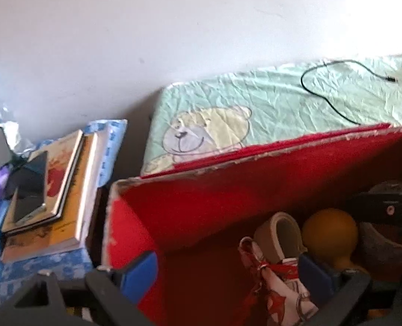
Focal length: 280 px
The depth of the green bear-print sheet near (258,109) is 19 inches.
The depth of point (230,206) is 10 inches.
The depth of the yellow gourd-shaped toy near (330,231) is 9 inches.
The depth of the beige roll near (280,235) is 10 inches.
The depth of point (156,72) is 23 inches.
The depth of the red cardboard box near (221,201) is 9 inches.
